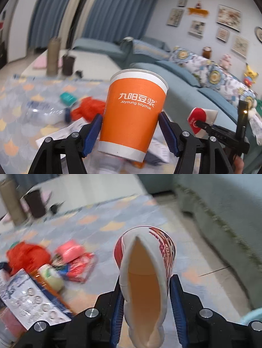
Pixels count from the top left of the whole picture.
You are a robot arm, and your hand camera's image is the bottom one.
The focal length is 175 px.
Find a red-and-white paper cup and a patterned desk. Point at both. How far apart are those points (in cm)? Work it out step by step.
Red-and-white paper cup: at (146, 283), depth: about 9.5 cm
Patterned desk: at (105, 231), depth: about 39.4 cm
Gap across the image: about 11.1 cm
Depth gap = 39.4 - 9.5 = 29.9 cm
Total distance = sqrt(gap across the image^2 + depth gap^2) = sqrt(11.1^2 + 29.9^2) = 31.9 cm
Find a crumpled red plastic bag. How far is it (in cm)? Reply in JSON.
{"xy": [27, 253], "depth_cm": 25.9}
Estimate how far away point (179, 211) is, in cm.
116.9
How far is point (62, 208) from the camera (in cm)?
54.7
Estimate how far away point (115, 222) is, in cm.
41.8
